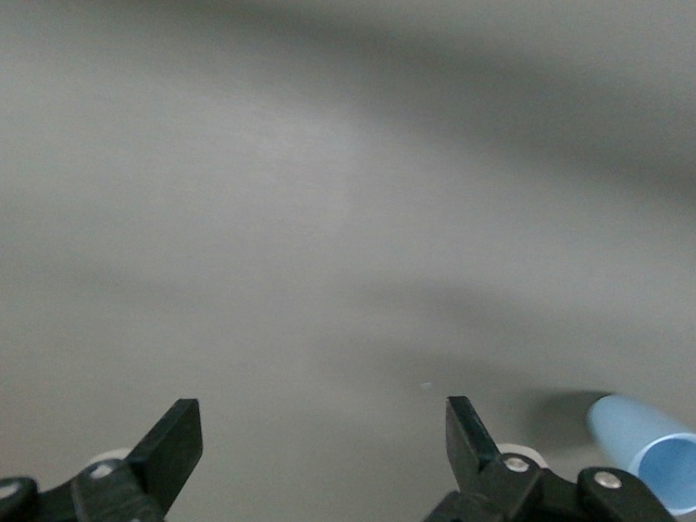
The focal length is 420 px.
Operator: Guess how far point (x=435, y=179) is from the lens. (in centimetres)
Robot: Around 45.6 cm.
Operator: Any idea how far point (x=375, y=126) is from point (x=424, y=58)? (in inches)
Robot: Around 3.4 in.
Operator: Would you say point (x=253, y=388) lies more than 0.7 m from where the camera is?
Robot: No.
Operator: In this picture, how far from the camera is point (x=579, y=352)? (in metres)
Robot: Around 0.473 m.
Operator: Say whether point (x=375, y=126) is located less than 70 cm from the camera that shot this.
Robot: Yes.
